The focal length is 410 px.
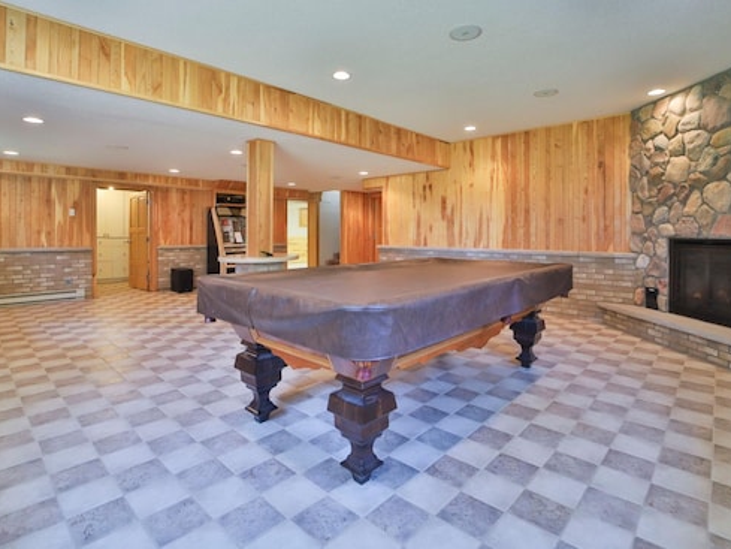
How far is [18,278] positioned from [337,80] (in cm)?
661

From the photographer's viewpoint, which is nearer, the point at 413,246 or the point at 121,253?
the point at 413,246

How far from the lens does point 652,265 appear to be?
189 inches

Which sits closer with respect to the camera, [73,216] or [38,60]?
[38,60]

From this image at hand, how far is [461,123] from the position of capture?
554 centimetres

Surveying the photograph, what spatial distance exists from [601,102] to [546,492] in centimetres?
453

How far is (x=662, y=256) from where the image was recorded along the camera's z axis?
4663 mm

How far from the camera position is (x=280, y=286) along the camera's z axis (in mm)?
2273

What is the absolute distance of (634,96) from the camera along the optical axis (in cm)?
448

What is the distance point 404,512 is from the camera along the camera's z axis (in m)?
1.71

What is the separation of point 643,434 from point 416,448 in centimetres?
135

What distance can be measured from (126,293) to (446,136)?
6.80m

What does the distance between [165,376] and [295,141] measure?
9.92 feet

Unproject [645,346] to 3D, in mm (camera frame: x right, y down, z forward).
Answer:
(2971, 760, 4291)

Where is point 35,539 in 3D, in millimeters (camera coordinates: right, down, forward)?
(-1248, 1000, 1542)

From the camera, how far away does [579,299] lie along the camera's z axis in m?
5.65

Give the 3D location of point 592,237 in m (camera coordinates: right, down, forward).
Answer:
(3.08, -0.51, 5.48)

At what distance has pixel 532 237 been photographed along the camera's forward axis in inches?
238

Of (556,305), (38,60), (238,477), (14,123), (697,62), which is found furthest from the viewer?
(556,305)

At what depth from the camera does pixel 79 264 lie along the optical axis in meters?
7.49

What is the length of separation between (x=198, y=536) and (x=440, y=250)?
19.9 feet

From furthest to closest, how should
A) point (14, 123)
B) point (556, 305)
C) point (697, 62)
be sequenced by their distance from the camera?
1. point (556, 305)
2. point (14, 123)
3. point (697, 62)

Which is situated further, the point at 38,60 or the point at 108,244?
the point at 108,244
